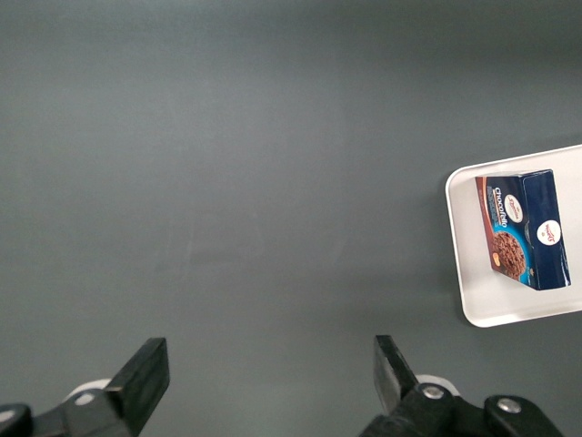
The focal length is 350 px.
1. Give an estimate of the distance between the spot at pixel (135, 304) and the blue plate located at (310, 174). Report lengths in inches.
This image doesn't seem to have a blue plate in it.
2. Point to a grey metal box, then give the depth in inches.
I can't spot any grey metal box.
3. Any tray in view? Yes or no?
yes
